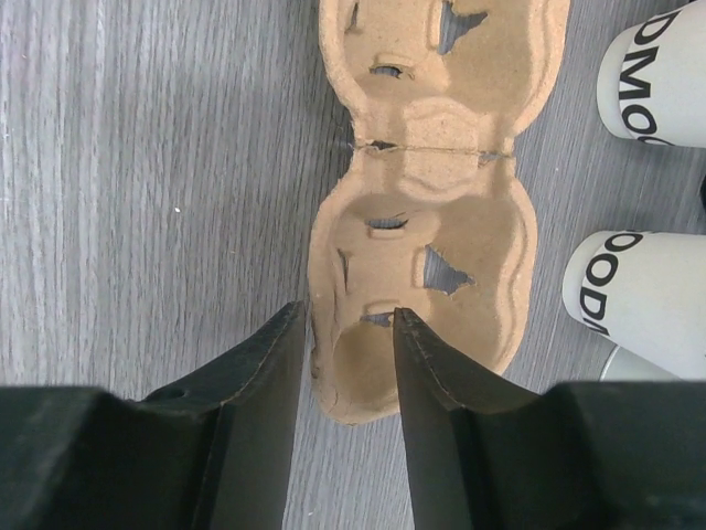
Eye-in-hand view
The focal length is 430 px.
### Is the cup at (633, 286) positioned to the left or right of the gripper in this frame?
Right

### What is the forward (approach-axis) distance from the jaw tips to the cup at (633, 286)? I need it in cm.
5.1 cm

